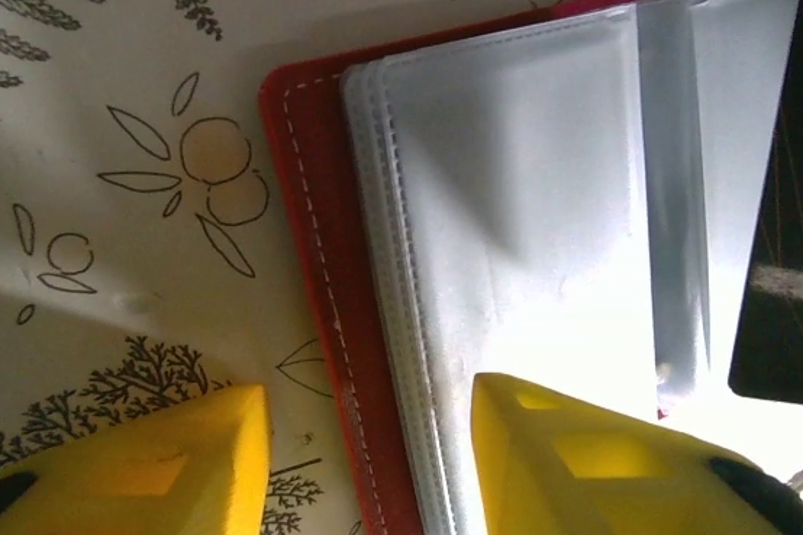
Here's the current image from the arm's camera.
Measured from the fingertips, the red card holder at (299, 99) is 5.1 centimetres away.
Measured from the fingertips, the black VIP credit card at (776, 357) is 7.4 centimetres away.
